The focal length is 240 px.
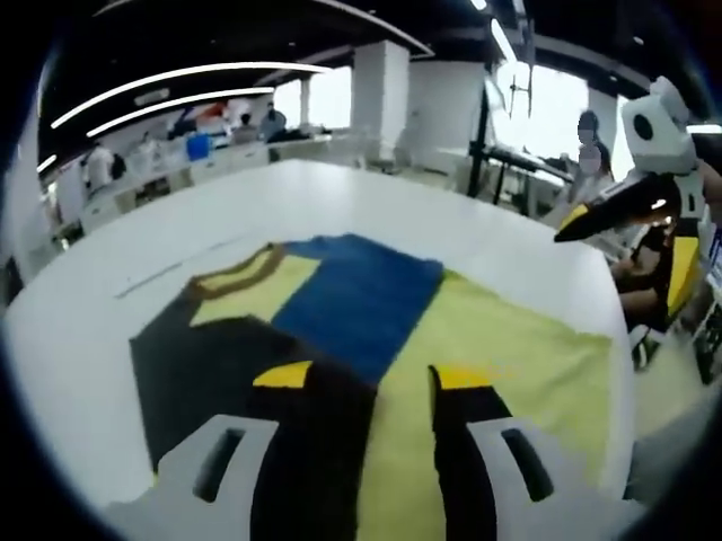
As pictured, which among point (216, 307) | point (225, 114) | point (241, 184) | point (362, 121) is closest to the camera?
point (216, 307)

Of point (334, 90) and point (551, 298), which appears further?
point (334, 90)

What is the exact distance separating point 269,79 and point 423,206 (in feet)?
22.393

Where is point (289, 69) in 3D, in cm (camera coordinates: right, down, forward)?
(-193.6, -472.2, 412.7)

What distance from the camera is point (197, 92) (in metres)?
3.496

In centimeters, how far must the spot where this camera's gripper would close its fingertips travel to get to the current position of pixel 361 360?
5.0

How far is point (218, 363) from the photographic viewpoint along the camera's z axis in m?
0.148

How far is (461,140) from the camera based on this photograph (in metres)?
3.702

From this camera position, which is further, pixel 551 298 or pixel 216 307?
pixel 551 298

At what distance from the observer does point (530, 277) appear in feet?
0.894

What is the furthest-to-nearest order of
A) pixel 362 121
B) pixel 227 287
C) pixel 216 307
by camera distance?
pixel 362 121 → pixel 227 287 → pixel 216 307

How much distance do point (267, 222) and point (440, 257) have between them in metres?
0.287

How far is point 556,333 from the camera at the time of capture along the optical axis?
0.610 ft

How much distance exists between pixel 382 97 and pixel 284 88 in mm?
3266

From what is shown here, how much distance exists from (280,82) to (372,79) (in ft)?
10.859

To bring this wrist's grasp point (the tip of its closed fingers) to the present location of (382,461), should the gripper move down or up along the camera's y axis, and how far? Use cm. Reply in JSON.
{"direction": "down", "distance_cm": 6.6}

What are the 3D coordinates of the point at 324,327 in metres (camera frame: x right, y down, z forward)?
(-0.038, 0.053, 0.195)

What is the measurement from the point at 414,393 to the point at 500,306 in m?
0.140

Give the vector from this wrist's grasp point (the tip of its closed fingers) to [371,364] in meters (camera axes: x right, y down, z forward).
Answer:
(0.004, 0.024, 0.042)

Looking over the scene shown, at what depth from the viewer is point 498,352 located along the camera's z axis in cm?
17.5

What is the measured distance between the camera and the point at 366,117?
3.775 metres

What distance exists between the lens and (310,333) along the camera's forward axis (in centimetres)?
18.8

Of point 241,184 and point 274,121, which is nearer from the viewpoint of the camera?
point 241,184

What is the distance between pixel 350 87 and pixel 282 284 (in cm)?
539.7

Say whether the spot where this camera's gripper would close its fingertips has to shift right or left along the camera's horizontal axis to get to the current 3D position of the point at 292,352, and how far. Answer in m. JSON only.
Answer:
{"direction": "left", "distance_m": 0.056}

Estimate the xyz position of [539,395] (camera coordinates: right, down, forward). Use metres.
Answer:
(0.136, 0.104, 0.133)

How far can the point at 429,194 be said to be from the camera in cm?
56.3
